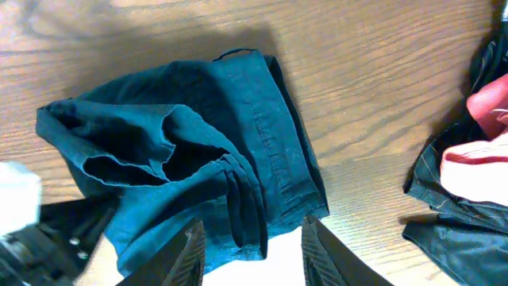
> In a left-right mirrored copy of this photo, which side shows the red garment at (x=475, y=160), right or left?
Left
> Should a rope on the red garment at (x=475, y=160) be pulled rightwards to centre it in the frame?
No
